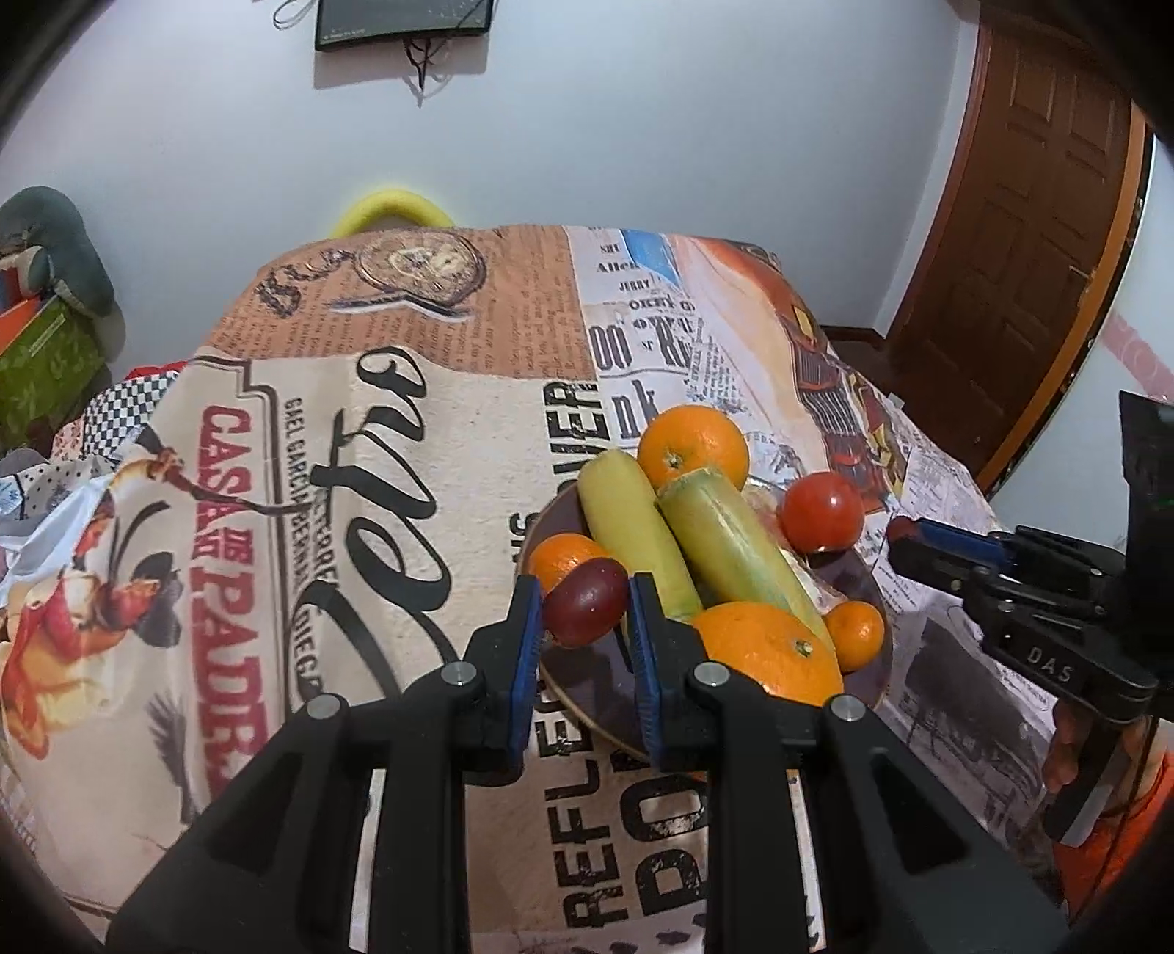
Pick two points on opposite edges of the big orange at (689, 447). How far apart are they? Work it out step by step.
Real span ≈ 5.9 cm
Edges: (638, 448), (747, 447)
Span in the image = √((747 - 638)² + (448 - 447)²) = 109 px
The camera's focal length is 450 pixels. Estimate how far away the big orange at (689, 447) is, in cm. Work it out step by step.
Depth = focal length × real span / span in the image = 450 × 5.9 / 109 = 24.4 cm
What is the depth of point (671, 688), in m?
0.08
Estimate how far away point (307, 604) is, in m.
0.17
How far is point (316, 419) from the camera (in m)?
0.25
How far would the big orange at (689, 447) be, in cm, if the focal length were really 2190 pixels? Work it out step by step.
Depth = focal length × real span / span in the image = 2190 × 5.9 / 109 = 118.5 cm
